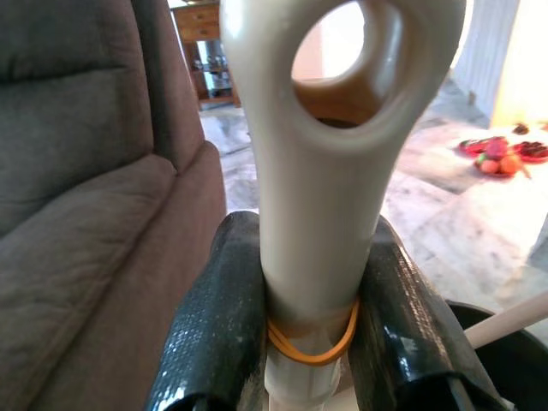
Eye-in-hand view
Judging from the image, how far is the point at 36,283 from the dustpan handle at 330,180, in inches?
19.7 in

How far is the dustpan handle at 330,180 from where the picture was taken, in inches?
2.9 in

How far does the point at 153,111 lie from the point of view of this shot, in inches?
30.9 in

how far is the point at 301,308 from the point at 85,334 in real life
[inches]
19.4 in

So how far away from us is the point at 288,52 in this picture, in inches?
2.4 in

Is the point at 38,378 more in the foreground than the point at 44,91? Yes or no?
yes

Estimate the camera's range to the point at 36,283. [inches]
17.5 in

